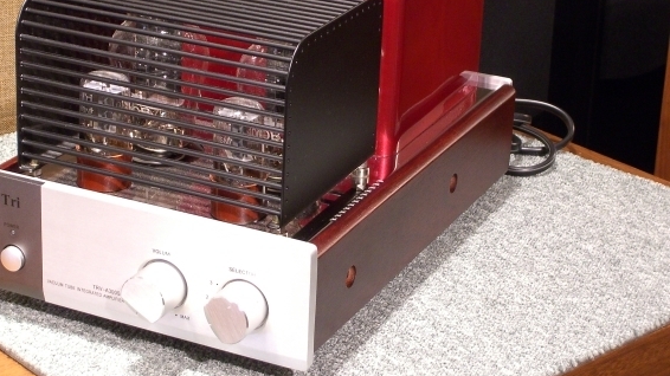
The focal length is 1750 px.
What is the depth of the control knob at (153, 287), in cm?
99.6
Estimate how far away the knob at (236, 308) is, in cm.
97.5
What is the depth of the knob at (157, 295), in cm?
99.6
